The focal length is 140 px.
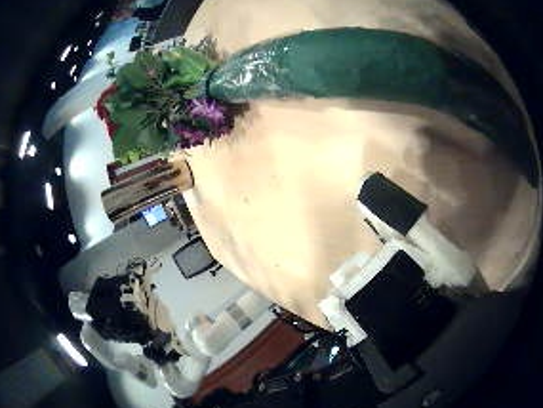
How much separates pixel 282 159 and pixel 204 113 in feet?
0.306

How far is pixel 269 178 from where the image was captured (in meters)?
0.173

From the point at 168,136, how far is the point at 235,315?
505 mm

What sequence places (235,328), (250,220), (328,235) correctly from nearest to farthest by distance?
1. (328,235)
2. (250,220)
3. (235,328)

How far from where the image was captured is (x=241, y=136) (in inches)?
7.07

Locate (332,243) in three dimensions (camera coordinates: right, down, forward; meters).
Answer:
(0.065, 0.042, 0.144)

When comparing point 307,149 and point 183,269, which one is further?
point 183,269

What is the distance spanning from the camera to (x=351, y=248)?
0.421 feet

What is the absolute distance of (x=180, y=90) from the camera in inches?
4.54

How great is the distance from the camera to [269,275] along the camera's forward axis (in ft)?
0.973

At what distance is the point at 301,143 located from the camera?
12.4cm

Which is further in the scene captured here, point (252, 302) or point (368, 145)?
point (252, 302)

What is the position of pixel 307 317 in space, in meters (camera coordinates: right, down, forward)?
(0.078, 0.254, 0.265)

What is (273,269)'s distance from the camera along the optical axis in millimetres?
272

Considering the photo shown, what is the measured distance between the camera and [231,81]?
8.0 cm

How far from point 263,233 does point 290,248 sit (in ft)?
0.182

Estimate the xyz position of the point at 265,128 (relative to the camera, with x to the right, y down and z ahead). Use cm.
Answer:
(-0.7, -8.2, 14.6)

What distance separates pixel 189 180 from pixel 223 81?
380 millimetres

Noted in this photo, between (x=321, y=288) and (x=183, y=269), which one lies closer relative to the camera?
(x=321, y=288)

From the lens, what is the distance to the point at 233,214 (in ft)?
0.965

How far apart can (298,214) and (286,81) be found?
130mm

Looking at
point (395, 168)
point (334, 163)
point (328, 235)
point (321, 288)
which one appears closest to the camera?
point (395, 168)

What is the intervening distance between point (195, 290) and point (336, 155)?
2372 mm
